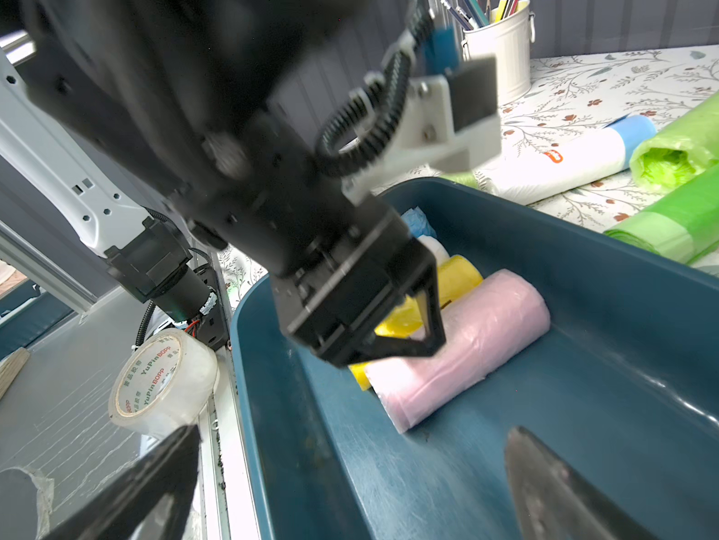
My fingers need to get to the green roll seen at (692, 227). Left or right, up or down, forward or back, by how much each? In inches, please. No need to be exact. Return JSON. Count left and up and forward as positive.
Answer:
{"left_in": -9, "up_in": 1, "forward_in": 5}
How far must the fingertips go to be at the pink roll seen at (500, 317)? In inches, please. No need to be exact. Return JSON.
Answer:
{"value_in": 6}
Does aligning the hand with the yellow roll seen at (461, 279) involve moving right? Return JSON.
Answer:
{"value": true}
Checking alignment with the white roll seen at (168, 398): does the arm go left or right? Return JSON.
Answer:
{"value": "left"}
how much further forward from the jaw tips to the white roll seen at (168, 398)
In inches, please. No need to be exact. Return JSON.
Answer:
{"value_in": 6}
